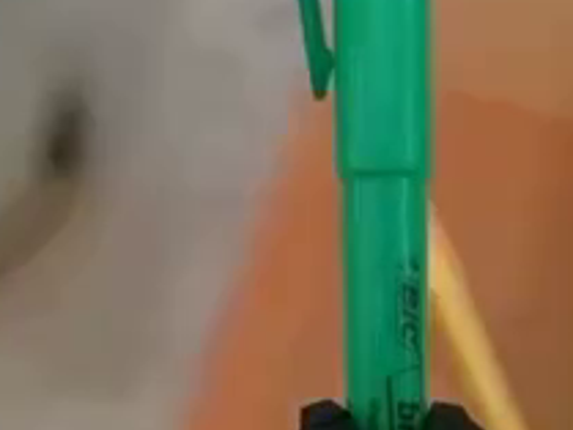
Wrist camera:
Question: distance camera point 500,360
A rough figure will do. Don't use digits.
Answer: two hundred eighty-five millimetres

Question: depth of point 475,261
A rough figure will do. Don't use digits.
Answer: two hundred ninety-eight millimetres

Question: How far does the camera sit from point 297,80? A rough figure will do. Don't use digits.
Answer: three hundred thirty-two millimetres

